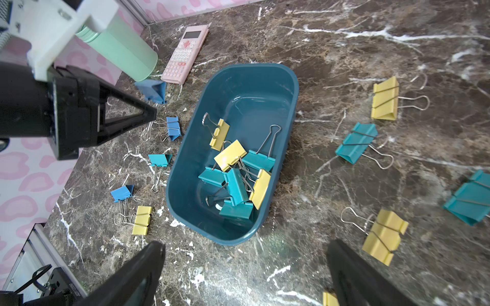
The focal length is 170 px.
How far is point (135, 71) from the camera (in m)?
0.496
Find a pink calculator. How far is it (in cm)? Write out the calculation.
Position in the image: (184, 55)
Endpoints: (171, 82), (199, 25)
Size in pixels = √((199 - 171)² + (82 - 25)²) = 64 px
True size ≈ 16.5 cm
Depth = focal length · true size / size in pixels = 170 · 16.5 / 64 = 43.8 cm
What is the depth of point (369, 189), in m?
0.219
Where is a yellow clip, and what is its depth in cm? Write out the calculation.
Position in the image: (228, 156)
Endpoints: (218, 165), (242, 146)
Size in pixels = √((242 - 218)² + (165 - 146)²) = 31 px
True size ≈ 5.0 cm
Depth = focal length · true size / size in pixels = 170 · 5.0 / 31 = 27.4 cm
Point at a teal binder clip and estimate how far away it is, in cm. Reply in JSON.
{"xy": [237, 190], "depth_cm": 26.4}
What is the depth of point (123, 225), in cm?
37.6
